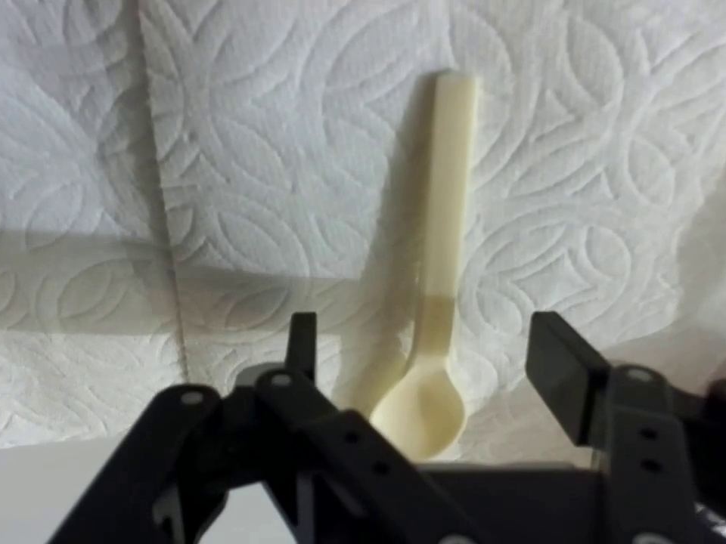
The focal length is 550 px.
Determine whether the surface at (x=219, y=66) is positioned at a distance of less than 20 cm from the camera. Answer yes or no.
Yes
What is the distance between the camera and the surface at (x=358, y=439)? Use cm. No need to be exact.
~9 cm
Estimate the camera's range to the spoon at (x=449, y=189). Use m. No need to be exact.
~0.14 m
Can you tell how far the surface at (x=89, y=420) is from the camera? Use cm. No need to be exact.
~20 cm
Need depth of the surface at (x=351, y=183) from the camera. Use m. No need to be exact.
~0.14 m
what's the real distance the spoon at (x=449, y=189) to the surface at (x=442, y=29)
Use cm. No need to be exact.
~4 cm
